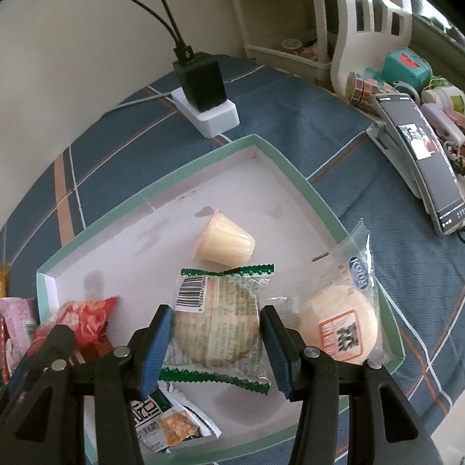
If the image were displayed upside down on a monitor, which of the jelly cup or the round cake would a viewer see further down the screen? The jelly cup.
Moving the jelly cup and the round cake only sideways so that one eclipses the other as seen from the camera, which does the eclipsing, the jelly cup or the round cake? The round cake.
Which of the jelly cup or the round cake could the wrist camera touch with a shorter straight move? The round cake.
